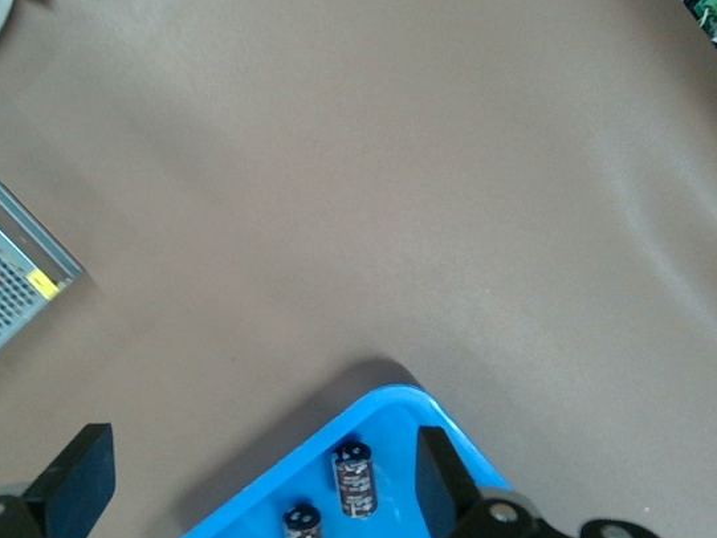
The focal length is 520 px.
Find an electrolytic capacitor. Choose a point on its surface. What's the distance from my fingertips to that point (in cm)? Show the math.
Where the fingertips would meet: pixel (264, 453), depth ≈ 16.4 cm
Electrolytic capacitor: pixel (353, 457), depth ≈ 37.4 cm
Forward = object depth - fingertip depth = 37.4 - 16.4 = 21.0 cm
Right of the fingertips ≈ 5.1 cm
Down from the fingertips ≈ 8.3 cm
Straight-line distance = √(forward² + right² + down²) = √(21.0² + 5.1² + 8.3²) = 23.1 cm
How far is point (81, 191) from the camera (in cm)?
35.9
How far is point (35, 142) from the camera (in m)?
0.351
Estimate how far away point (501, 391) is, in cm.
39.5
